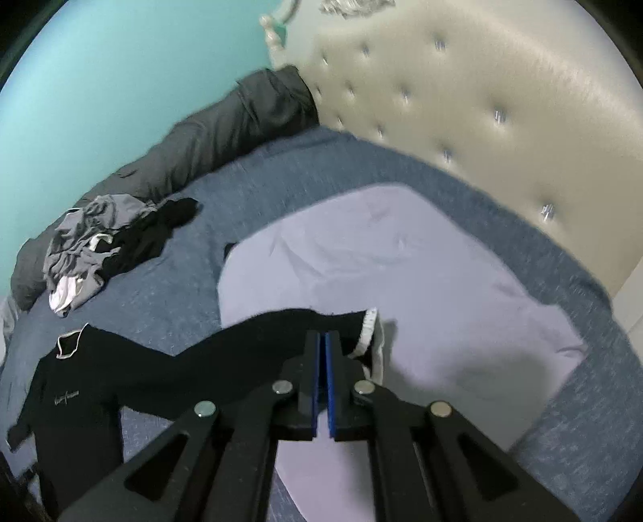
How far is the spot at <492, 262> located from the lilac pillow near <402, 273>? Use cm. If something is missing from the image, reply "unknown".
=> I'd say 8.7 centimetres.
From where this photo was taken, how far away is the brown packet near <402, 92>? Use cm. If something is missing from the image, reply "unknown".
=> unknown
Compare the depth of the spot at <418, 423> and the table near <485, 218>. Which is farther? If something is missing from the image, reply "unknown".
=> unknown
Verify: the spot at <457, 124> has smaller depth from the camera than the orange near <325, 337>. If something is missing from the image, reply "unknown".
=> unknown
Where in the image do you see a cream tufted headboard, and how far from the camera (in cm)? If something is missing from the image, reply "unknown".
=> <462, 100>, 24.5 centimetres
